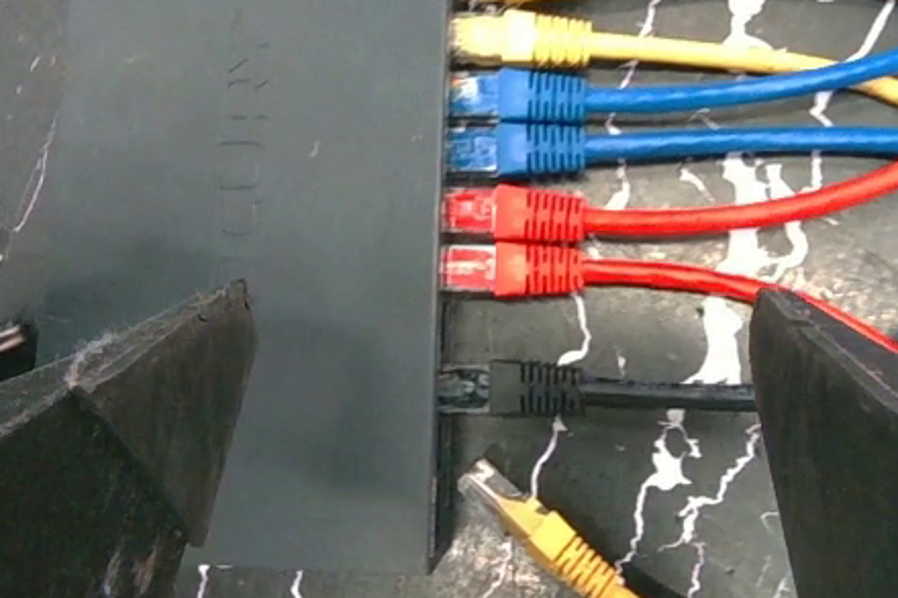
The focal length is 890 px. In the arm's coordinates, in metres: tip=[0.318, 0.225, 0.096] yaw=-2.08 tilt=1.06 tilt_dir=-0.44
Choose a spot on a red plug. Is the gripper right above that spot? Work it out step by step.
Red plug: pixel (513, 270)
Where the gripper would land: (547, 327)
Offset right in the picture: about -0.006 m
Offset up in the picture: about 0.013 m
Picture right, in the arm's axes = (cos(yaw), sin(yaw)) = (cos(-2.08), sin(-2.08)) = (-0.487, -0.873)
Picture up, in the arm's axes = (-sin(yaw), cos(yaw)) = (0.873, -0.487)
Move = offset right * picture right + offset up * picture up = -0.006 * (-0.487, -0.873) + 0.013 * (0.873, -0.487) = (0.014, -0.001) m
Target = tip + move = (0.318, 0.225) + (0.014, -0.001) = (0.332, 0.224) m
Distance to move = sqrt(0.014^2 + (-0.001)^2) = 0.014 m
Lined up (within 0.02 m)? 0.014 < 0.02, so yes
